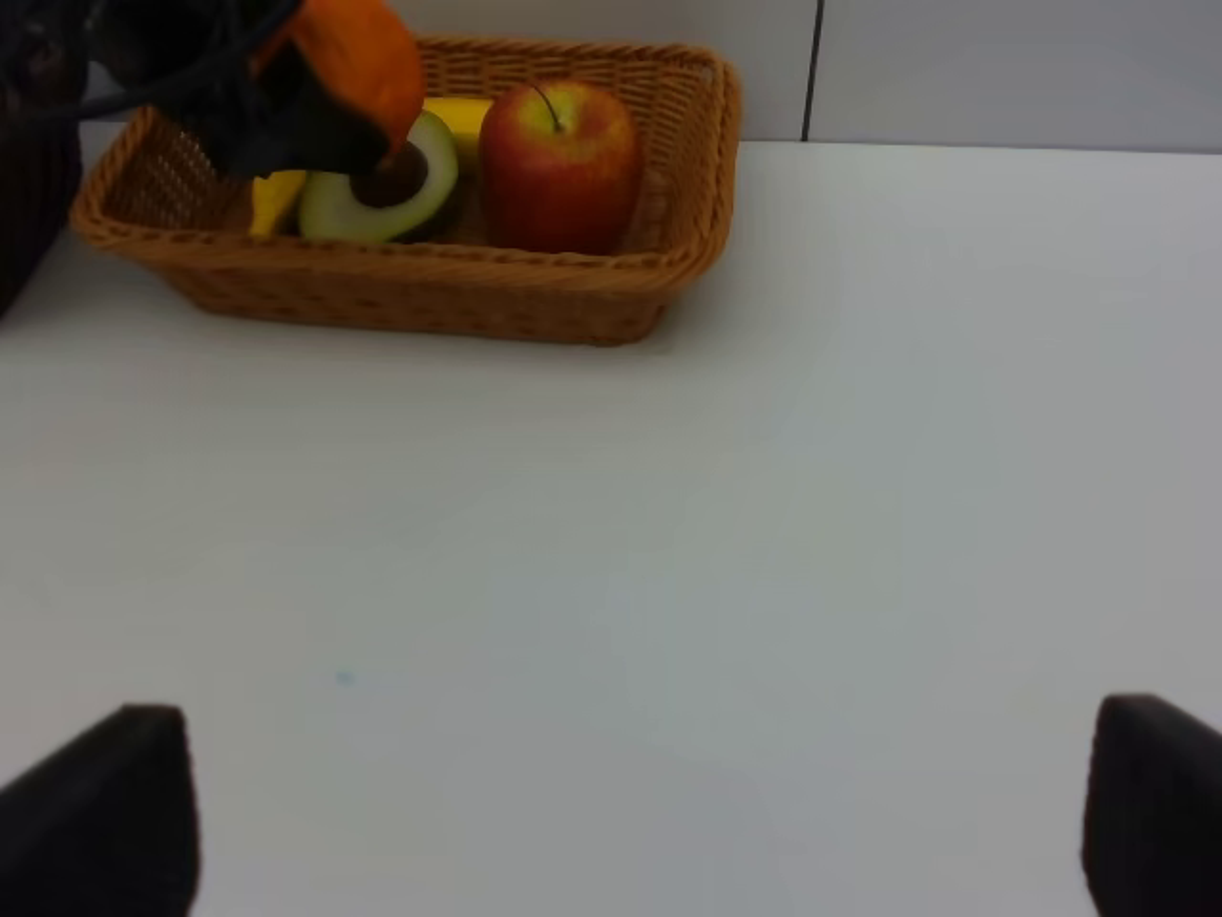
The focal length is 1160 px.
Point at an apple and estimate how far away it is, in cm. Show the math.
Pixel: (560, 163)
Edges: (480, 167), (642, 167)
Apparent size = 642 - 480 = 162 px
Actual size ~ 7.8 cm
Depth = focal length * actual size / apparent size = 1160 * 7.8 / 162 = 55.9 cm
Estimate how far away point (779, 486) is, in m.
0.516
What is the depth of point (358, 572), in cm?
47.8
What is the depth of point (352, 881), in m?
0.392
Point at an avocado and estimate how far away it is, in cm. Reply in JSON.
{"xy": [382, 188], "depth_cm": 57.1}
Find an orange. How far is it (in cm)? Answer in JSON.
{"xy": [363, 67], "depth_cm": 48.1}
